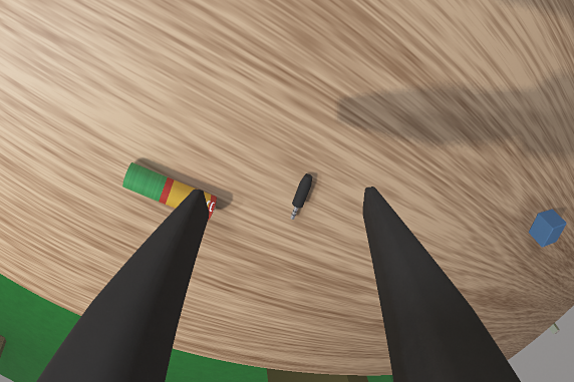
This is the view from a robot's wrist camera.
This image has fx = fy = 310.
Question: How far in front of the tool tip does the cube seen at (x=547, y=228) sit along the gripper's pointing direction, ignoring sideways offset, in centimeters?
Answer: 11.1

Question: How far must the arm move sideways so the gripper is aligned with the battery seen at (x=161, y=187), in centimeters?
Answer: left 8.7

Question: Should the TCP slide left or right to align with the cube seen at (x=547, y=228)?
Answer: right

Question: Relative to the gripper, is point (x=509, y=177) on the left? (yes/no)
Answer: No.

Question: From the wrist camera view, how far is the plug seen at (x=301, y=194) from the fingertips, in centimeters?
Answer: 10.5

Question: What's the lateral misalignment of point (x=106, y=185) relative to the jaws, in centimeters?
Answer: left 14.0

